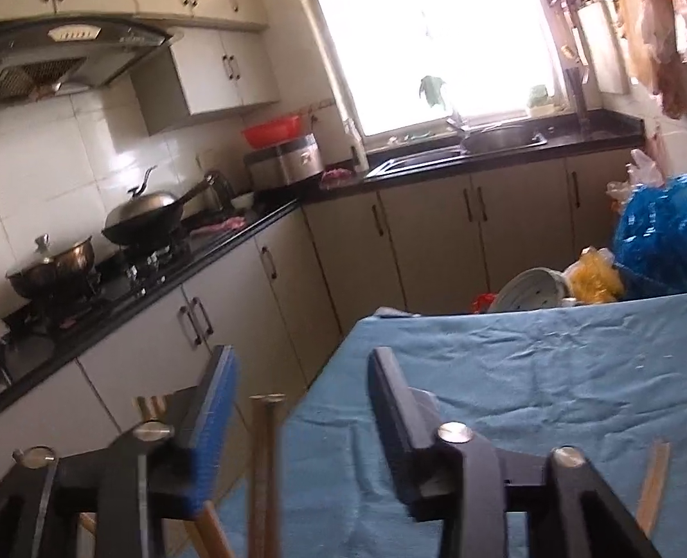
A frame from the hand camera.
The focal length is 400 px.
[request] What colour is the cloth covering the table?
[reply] The cloth on the table is blue.
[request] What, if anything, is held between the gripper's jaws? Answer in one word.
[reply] Nothing
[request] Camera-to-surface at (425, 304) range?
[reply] 5.5 feet.
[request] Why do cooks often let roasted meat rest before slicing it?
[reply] Resting helps the meat keep more of its juices when it is cut.
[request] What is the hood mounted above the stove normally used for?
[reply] It is used to draw away smoke, steam and cooking smells.
